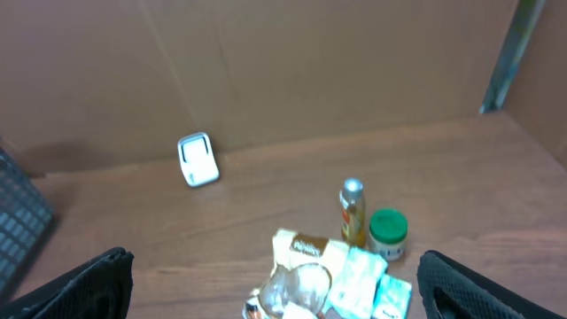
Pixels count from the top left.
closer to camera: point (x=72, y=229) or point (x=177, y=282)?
point (x=177, y=282)
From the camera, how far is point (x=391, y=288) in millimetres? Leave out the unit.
494
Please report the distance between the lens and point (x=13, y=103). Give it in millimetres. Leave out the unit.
805
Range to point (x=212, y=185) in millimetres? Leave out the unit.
798
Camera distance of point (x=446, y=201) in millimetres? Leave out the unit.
626
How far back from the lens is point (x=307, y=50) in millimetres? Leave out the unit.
687
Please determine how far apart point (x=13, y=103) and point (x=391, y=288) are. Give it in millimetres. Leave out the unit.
1066
